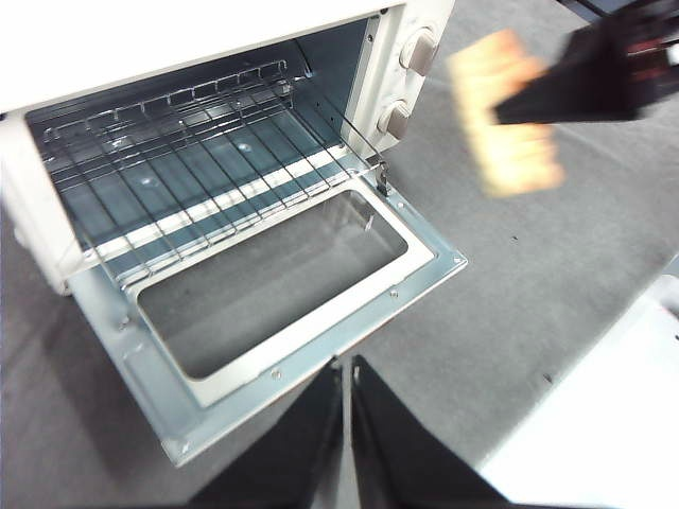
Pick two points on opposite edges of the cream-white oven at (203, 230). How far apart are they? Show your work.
Physical size ≈ 32.4 cm
Endpoints: (21, 240), (423, 219)
Size in pixels = √((423 - 21)² + (240 - 219)²) = 403 px
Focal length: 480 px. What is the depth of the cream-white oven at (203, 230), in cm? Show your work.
Distance = focal length × physical size / size in pixels = 480 × 32.4 / 403 = 38.6 cm
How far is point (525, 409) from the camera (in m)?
0.419
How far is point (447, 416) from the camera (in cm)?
40.1
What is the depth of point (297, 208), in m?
0.443
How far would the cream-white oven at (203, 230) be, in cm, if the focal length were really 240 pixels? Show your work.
Distance = focal length × physical size / size in pixels = 240 × 32.4 / 403 = 19.3 cm
